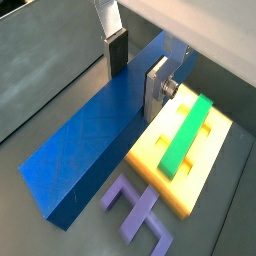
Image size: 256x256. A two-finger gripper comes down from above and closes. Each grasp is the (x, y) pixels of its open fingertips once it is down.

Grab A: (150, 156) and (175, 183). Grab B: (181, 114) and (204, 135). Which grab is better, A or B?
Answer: B

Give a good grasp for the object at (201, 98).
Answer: [[175, 127], [196, 144]]

